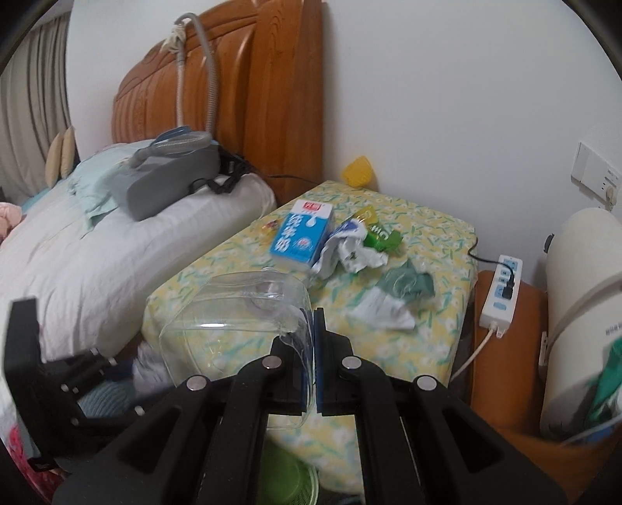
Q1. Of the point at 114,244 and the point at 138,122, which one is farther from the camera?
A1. The point at 138,122.

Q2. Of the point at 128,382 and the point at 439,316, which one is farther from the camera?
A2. The point at 439,316.

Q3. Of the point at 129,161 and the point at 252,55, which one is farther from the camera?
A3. The point at 252,55.

